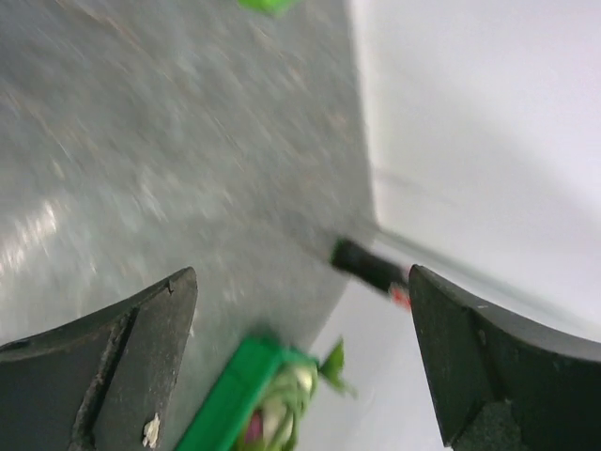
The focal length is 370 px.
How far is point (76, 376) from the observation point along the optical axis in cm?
7.1

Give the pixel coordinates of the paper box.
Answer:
[268, 5]

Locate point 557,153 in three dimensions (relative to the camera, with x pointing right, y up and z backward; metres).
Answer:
(0.293, 0.085, -0.426)

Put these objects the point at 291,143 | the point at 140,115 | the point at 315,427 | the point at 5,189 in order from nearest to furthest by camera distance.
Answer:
the point at 5,189 < the point at 140,115 < the point at 291,143 < the point at 315,427

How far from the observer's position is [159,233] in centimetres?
27.7

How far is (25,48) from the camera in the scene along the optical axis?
160mm

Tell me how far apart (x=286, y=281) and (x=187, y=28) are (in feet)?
1.218

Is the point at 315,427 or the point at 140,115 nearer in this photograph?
the point at 140,115

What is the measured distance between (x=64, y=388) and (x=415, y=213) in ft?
2.445

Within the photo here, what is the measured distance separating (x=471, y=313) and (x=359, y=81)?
40.7 centimetres

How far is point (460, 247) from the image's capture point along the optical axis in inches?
30.87

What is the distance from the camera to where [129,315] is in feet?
0.311

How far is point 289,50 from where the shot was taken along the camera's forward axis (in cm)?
31.1

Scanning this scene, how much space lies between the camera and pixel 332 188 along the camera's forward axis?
52.4 cm

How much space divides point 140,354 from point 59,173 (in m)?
0.145

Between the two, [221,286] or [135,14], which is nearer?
[135,14]

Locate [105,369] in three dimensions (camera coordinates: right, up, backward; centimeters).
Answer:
(-4.5, -3.2, -8.2)

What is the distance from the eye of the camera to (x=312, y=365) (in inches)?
23.66
